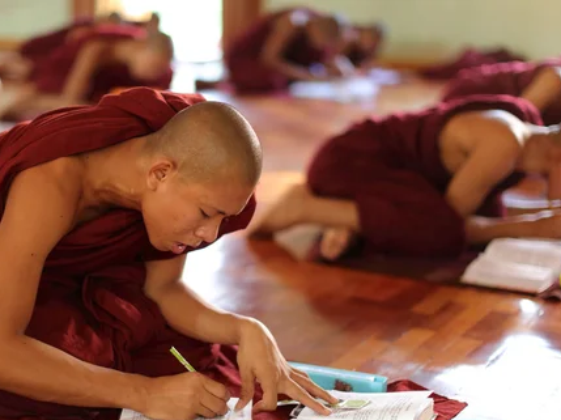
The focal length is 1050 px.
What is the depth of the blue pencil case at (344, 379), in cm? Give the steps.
Opposite edges: (288, 363), (387, 379)
Real size ≈ 18.8 cm
Apparent size = sqrt((387 - 288)^2 + (379 - 363)^2) = 100 px
Depth = focal length * real size / apparent size = 1050 * 18.8 / 100 = 197.4 cm
